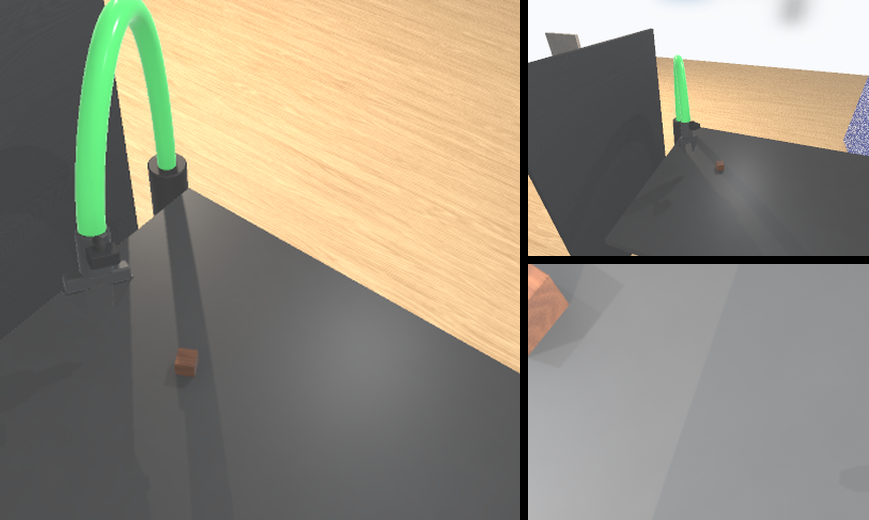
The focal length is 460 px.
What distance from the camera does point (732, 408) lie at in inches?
9.36

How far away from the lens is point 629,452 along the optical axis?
0.233m

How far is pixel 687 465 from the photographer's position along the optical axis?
232 mm

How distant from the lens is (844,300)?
250 millimetres

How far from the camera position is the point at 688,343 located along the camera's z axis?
0.245 meters

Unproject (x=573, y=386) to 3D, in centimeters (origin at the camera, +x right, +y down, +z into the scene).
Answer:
(-6.2, -0.2, 24.0)

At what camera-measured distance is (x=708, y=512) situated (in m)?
0.227

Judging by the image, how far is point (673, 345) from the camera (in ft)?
0.802

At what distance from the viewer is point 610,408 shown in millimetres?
238

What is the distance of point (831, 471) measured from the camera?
9.10 inches
